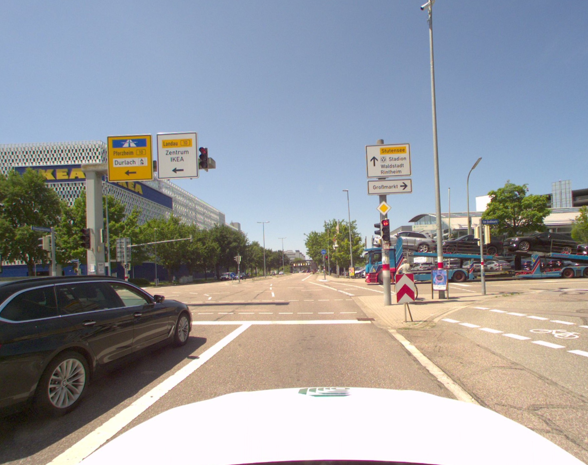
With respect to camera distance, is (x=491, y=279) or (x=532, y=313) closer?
(x=532, y=313)

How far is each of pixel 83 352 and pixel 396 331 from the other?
5.97 metres

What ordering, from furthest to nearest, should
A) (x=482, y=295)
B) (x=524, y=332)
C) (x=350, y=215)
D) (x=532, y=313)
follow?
(x=350, y=215)
(x=482, y=295)
(x=532, y=313)
(x=524, y=332)

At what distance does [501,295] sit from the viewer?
13200 millimetres

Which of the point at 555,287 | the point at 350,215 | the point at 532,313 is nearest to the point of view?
the point at 532,313

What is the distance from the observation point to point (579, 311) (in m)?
8.57

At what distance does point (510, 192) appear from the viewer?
82.5 ft

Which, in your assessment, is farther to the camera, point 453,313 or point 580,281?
point 580,281

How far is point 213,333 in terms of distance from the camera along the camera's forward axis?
757cm

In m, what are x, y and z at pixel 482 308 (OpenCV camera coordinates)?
(6.29, 2.46, 9.86)

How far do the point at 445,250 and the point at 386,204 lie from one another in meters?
13.8

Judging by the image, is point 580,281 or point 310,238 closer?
point 580,281

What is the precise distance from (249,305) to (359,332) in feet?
22.9

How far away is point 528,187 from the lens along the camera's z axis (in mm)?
25363

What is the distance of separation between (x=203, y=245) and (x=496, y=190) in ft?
201

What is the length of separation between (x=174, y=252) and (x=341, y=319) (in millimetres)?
59789

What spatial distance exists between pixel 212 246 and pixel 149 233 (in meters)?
16.7

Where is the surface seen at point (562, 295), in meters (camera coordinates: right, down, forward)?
(11.21, 2.55, 12.15)

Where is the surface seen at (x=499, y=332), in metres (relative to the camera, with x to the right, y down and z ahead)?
(4.50, 2.15, 6.40)

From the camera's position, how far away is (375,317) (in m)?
8.87

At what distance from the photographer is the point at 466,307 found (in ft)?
33.3

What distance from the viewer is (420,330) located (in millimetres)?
6978

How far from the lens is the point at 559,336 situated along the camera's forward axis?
231 inches
